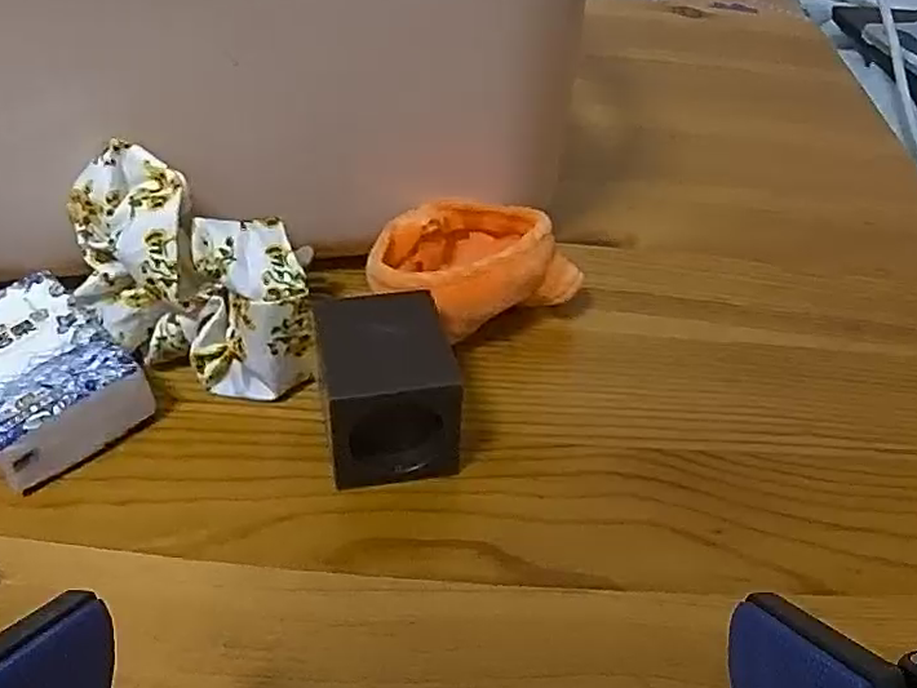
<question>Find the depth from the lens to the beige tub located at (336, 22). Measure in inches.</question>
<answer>About 9.7 inches from the camera.</answer>
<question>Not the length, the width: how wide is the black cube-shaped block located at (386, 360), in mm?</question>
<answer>I'd put it at 32 millimetres.</answer>
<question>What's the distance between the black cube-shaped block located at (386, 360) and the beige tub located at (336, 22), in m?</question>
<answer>Around 0.093 metres.</answer>
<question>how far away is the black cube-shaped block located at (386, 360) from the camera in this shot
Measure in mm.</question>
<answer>I'd say 234 millimetres.</answer>
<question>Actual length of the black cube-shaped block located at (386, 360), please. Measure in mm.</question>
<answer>It comes to about 48 millimetres.</answer>
